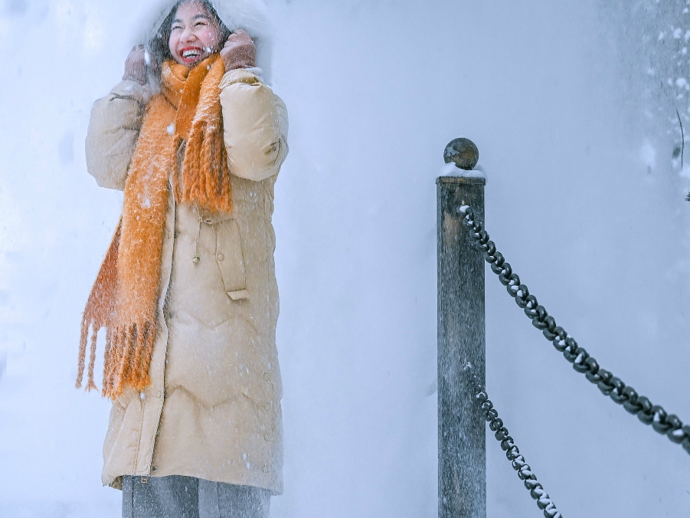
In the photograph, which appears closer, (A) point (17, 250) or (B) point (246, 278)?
(B) point (246, 278)

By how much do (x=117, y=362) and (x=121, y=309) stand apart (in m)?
0.16

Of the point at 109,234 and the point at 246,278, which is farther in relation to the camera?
the point at 109,234

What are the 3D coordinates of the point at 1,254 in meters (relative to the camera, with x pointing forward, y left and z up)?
(7.75, 2.72, 0.04)

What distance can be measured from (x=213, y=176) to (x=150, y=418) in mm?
744

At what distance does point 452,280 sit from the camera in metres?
3.08

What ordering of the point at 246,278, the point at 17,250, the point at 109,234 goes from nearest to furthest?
the point at 246,278 → the point at 109,234 → the point at 17,250

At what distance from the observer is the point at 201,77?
317cm

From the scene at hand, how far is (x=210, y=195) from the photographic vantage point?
2968 mm

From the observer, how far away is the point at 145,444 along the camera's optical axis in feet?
9.68

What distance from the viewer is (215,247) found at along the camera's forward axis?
3.04m

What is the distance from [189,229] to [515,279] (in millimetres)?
1051

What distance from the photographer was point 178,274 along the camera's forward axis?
306 cm

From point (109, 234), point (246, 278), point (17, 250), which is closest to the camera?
point (246, 278)

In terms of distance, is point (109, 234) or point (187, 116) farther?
point (109, 234)

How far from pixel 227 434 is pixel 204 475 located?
0.44 feet

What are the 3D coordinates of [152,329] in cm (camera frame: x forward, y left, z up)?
(301, 59, -21)

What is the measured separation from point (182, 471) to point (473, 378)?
921 millimetres

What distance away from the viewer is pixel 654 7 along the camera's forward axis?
206 inches

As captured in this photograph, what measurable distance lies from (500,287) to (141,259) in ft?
5.88

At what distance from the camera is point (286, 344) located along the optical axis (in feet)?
14.8

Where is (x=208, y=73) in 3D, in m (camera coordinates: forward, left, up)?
(3.17, 0.45, 0.60)

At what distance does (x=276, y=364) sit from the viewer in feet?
10.3
